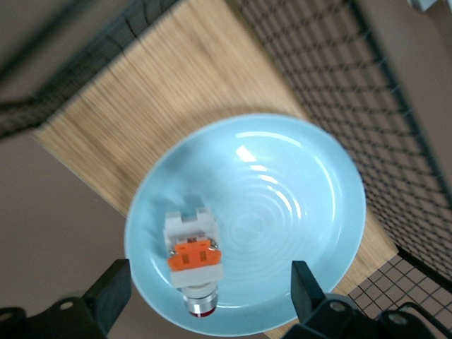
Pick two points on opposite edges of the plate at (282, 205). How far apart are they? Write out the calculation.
Real size ≈ 17.8 cm
Edge pixels: (145, 300), (343, 149)
Size in pixels = sqrt((343 - 145)^2 + (300 - 149)^2) = 249 px
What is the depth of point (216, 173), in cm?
19.8
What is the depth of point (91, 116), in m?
0.178
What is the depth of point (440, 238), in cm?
18.3
